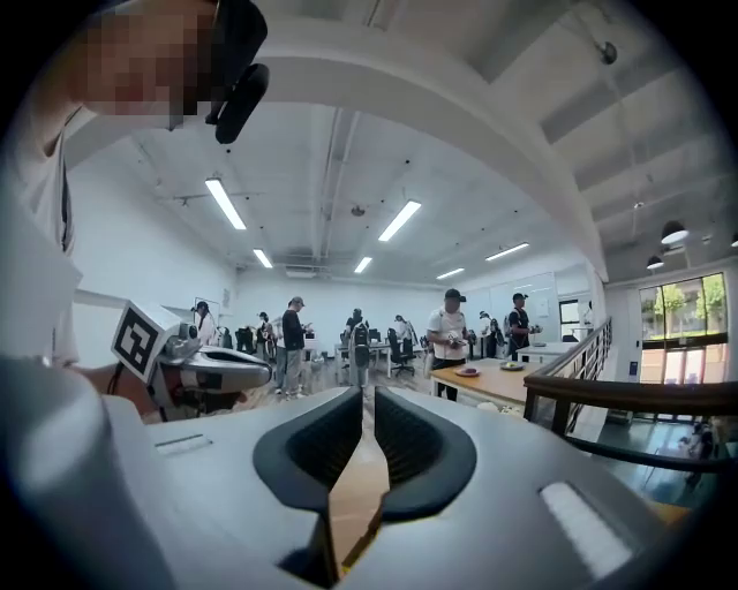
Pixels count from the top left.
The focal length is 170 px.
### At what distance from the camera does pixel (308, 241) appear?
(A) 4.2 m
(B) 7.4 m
(A)

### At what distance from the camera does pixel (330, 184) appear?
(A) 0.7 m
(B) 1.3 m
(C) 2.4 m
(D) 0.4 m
(C)

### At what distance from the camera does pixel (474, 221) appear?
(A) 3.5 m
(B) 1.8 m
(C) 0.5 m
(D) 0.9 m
(A)

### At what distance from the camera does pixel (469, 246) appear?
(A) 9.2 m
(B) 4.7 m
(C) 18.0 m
(B)

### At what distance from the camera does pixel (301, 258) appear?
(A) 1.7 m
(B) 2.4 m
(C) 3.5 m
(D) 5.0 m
(D)

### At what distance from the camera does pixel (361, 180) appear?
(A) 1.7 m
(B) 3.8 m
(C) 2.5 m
(C)

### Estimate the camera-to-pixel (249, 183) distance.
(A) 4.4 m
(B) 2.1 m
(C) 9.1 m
(B)

